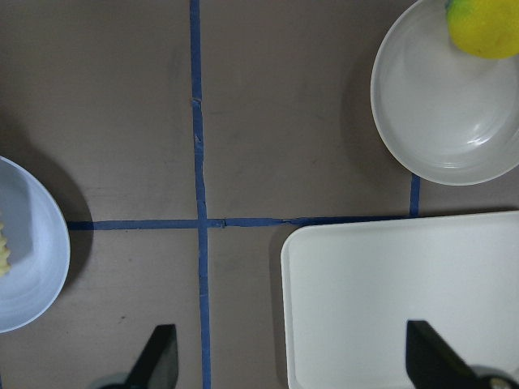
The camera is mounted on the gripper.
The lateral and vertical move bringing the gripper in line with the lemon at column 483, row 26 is 191 mm to the right and 190 mm up.
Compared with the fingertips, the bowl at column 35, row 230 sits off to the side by 258 mm to the left.
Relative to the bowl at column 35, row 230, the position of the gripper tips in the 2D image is lower.
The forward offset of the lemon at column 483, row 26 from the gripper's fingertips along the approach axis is 205 mm.
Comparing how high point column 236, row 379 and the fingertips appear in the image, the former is lower.
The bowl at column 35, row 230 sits 409 mm from the camera.
